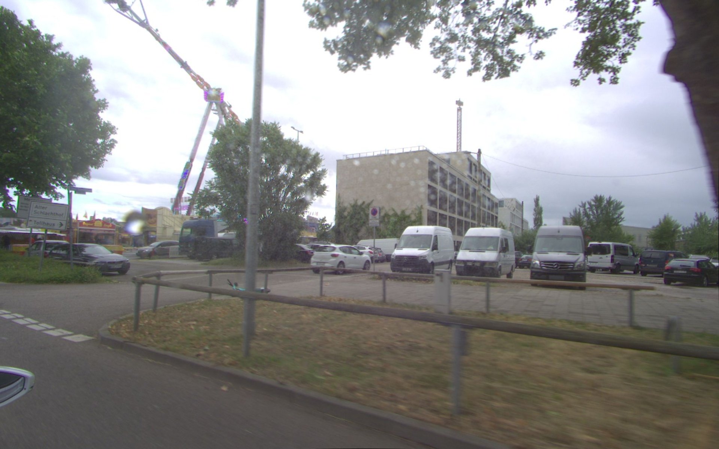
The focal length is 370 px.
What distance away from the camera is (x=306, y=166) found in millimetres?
25903

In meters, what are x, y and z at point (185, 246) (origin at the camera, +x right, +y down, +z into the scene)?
(-15.47, 1.32, 32.60)

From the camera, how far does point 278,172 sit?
23932 millimetres

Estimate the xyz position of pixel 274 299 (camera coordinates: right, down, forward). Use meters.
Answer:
(-2.19, 1.68, 9.39)

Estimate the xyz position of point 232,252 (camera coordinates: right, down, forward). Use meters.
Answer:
(-9.07, 1.47, 26.17)

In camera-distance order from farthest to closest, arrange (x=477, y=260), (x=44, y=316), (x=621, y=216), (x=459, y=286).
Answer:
(x=621, y=216) → (x=477, y=260) → (x=459, y=286) → (x=44, y=316)

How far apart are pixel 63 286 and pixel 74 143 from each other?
39.0ft

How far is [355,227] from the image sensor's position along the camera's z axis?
2133 inches

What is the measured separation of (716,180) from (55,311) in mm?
10848

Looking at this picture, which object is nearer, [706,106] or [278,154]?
[706,106]

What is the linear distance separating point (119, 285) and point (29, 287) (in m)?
2.33

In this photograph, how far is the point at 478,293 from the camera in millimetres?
11864

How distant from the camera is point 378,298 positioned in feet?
34.2

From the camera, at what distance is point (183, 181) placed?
74.3 metres

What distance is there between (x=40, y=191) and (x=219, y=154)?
9.47 metres

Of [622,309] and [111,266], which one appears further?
[111,266]

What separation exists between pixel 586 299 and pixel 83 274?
17.6m

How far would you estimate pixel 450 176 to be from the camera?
5919 centimetres

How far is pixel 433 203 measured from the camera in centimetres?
5223

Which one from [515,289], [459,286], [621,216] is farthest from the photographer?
[621,216]

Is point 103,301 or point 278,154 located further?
point 278,154

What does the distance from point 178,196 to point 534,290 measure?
7526 cm

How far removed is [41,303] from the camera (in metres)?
8.28
